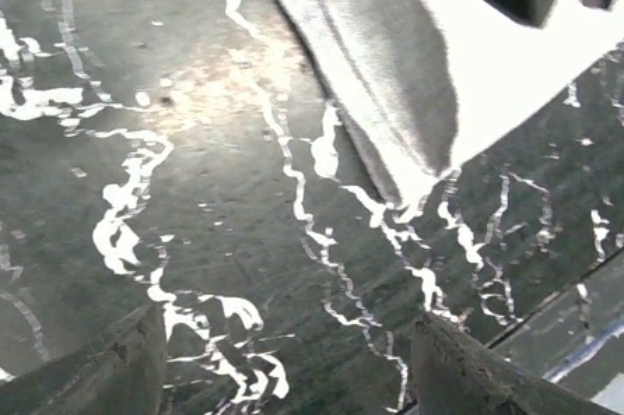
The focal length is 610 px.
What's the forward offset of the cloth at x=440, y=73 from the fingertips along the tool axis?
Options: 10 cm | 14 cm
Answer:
14 cm
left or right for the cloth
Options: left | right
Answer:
right
